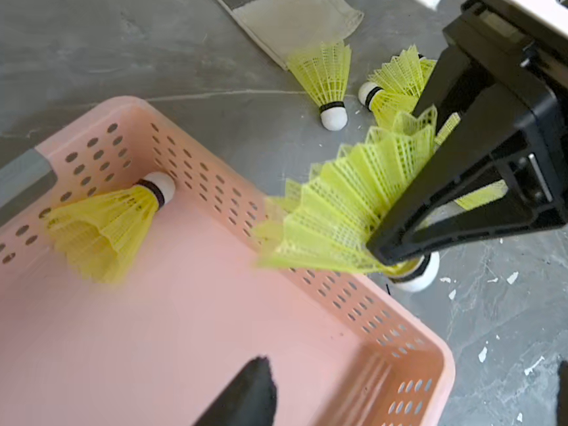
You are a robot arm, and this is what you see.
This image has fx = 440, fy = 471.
[request] Okay, pixel (357, 409) versus pixel (566, 78): which one's closer to the camera?
[reply] Pixel (566, 78).
[request] How far does the camera sit from pixel (524, 281)?
[reply] 412 millimetres.
[request] In the actual world, pixel (566, 78) is how far from pixel (80, 214)?
[reply] 308 millimetres.
[request] What's the distance from my viewpoint to pixel (107, 318)?
[reply] 370 millimetres.
[request] how far away is pixel (167, 343) from the camera in this shot
[reply] 368 millimetres.
